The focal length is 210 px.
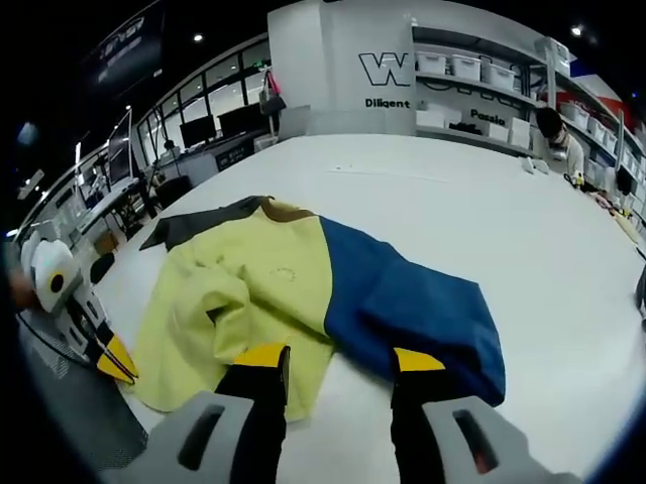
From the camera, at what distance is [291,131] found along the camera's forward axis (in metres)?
2.11

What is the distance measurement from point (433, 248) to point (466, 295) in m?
0.08

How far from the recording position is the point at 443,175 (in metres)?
0.43

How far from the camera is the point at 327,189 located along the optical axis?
0.40 metres

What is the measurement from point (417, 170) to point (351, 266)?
364 mm

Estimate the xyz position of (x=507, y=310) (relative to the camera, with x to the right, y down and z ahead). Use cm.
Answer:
(17.1, 5.7, 15.7)

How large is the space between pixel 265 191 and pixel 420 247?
34.0 cm

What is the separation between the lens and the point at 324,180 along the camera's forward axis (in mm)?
439

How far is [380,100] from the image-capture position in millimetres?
2043

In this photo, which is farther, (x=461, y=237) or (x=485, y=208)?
(x=485, y=208)

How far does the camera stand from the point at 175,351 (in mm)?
148

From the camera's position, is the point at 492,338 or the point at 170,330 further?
the point at 170,330

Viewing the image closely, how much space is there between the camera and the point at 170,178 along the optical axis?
203.1cm

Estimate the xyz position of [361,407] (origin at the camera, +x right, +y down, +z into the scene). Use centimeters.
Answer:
(1.8, 10.7, 11.8)

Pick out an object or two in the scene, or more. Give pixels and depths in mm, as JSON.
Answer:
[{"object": "white table", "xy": [485, 212], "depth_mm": 297}]

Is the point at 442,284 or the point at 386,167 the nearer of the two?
the point at 442,284

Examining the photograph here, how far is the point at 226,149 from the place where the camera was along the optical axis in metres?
1.85

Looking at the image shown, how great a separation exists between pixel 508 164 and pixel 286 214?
2.664 feet
